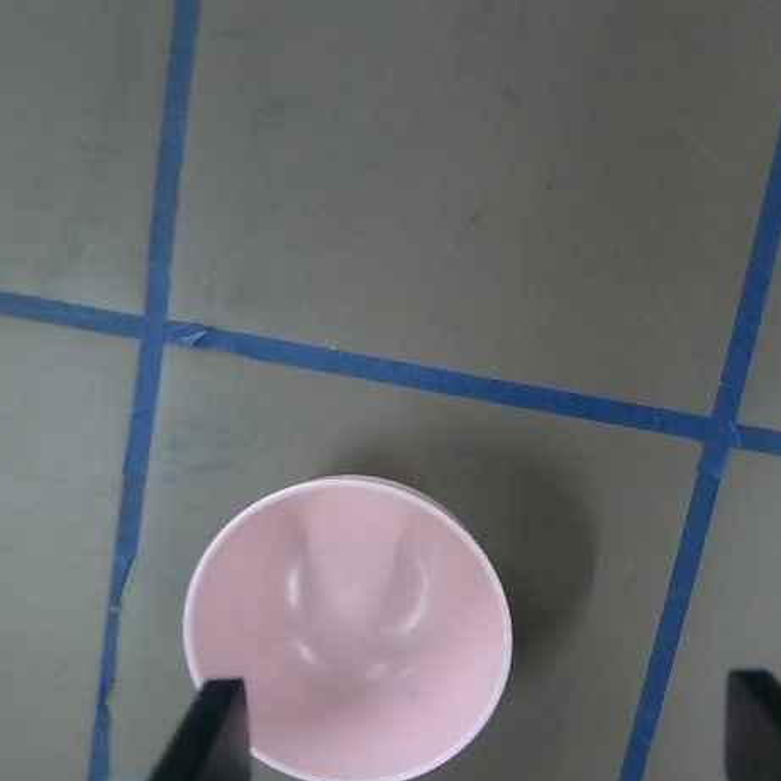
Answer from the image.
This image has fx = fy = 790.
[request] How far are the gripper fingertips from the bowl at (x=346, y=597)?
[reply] 184mm.
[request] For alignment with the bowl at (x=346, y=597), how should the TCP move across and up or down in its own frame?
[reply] Left by 47mm; down by 41mm.
